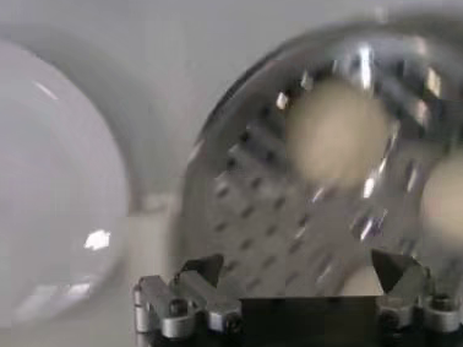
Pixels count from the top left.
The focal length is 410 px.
### 4.9 centimeters wide hole, the baozi at pixel (341, 130) pass or not
Answer yes or no.
No

### What distance separates the plate at pixel (5, 189) from the camera, in centimeters? No need to be exact. Number only.
43

### Quick one: depth of the baozi at pixel (341, 130), in centimeters? No need to be exact. Number only.
27

